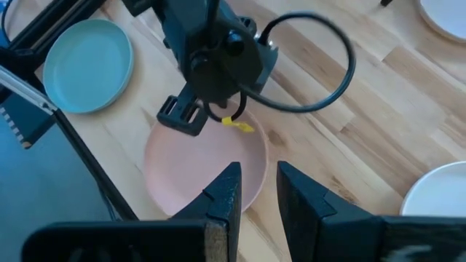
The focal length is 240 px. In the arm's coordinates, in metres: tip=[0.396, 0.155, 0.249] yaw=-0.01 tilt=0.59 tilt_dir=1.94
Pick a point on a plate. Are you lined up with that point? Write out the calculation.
Plate: pixel (196, 171)
Going straight down, the gripper lands at: (286, 174)
Error right in the picture ~ -0.141 m
Error up in the picture ~ 0.005 m
Picture right, in the arm's axes = (cos(yaw), sin(yaw)) = (cos(-0.01), sin(-0.01)) = (1.000, -0.010)
Picture up, in the arm's axes = (-sin(yaw), cos(yaw)) = (0.010, 1.000)
Move = error right * picture right + error up * picture up = -0.141 * (1.000, -0.010) + 0.005 * (0.010, 1.000) = (-0.141, 0.006) m
Target = tip + move = (0.396, 0.155) + (-0.141, 0.006) = (0.255, 0.161) m
Length of the move = sqrt((-0.141)**2 + 0.006**2) = 0.141 m
Lined up (within 0.02 m)? 0.141 >= 0.02, so no
